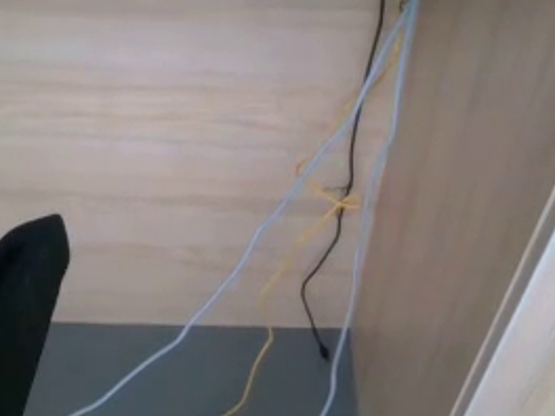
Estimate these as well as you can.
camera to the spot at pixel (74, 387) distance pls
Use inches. 43.3 inches
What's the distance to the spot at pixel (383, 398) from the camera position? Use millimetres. 895 millimetres
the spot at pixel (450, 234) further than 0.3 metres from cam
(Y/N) Y
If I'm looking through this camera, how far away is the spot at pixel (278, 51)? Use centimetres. 86.2 centimetres
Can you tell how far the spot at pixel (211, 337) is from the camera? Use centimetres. 116.3 centimetres
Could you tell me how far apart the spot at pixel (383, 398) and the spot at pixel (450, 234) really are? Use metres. 0.326 metres
